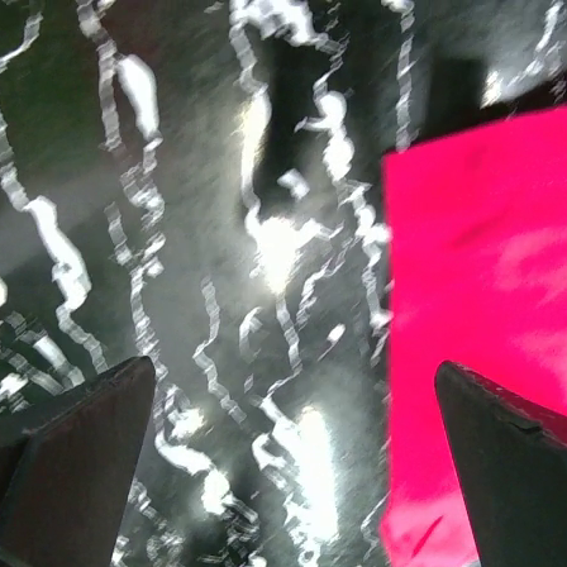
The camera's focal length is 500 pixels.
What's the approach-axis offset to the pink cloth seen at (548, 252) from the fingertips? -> 3.6 centimetres.
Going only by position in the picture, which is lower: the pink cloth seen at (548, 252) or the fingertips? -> The fingertips.
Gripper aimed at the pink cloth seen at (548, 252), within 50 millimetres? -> No.
